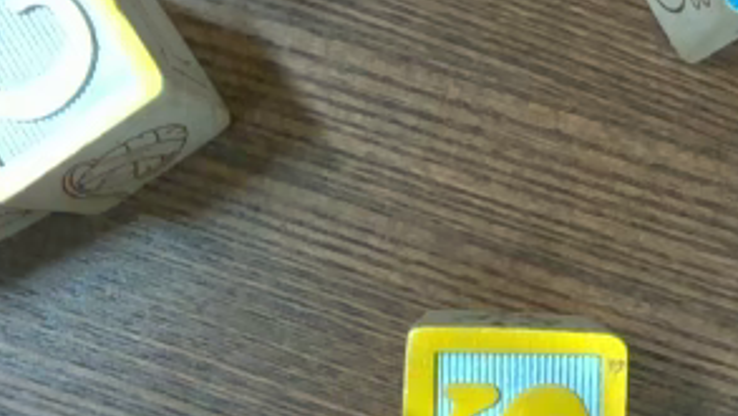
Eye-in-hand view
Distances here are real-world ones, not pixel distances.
dist the point at (23,412) to the point at (343,150)?
Answer:
About 70 millimetres apart.
Range to the point at (343,150)?
Answer:
The point at (343,150) sits about 144 millimetres away.
Camera-to-point at (583,296) range?
Answer:
About 137 millimetres.
The point at (583,296) from the point at (353,286), distance?
Answer:
I get 39 millimetres.
